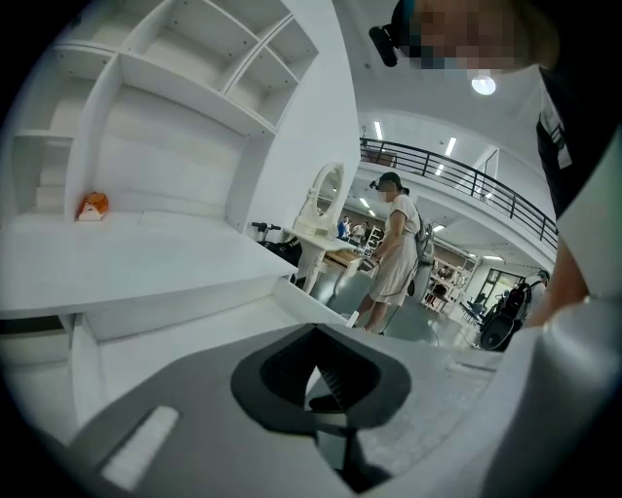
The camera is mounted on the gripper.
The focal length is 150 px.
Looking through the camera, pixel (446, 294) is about 2915 mm away.
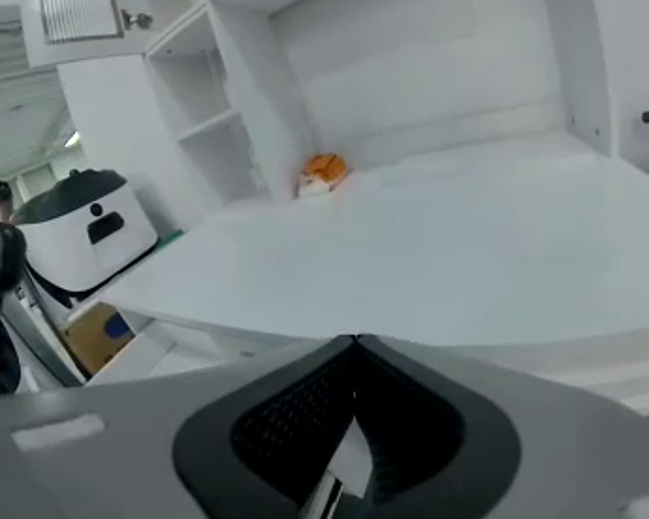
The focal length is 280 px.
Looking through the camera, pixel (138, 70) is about 930 mm away.
